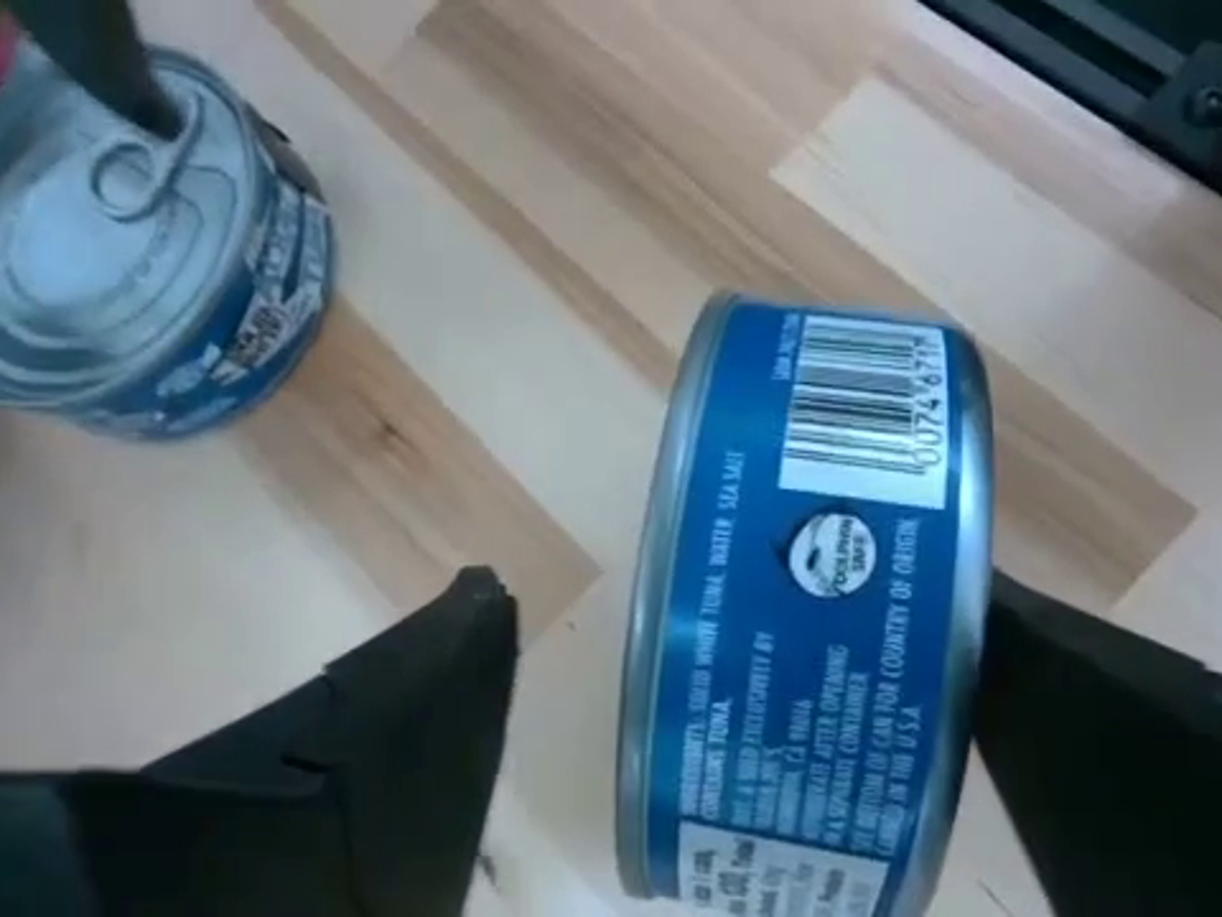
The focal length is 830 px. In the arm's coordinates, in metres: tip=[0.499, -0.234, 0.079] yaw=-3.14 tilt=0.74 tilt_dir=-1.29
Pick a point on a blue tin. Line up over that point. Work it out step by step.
Blue tin: pixel (813, 599)
Going straight down, the gripper lands at: (730, 609)
Offset right in the image ≈ 0.012 m
Offset up in the image ≈ -0.005 m
Image right, in the arm's axes = (cos(yaw), sin(yaw)) = (cos(-3.14), sin(-3.14)) = (-1.000, -0.002)
Image up, in the arm's axes = (-sin(yaw), cos(yaw)) = (0.002, -1.000)
Move = offset right × image right + offset up × image up = 0.012 × (-1.000, -0.002) + (-0.005) × (0.002, -1.000) = (-0.012, 0.005) m
Goal = tip + move = (0.499, -0.234) + (-0.012, 0.005) = (0.487, -0.229) m
Length of the move = √((-0.012)² + 0.005²) = 0.013 m
Lined up to begin with (within 0.02 m)? 0.013 < 0.02, so yes
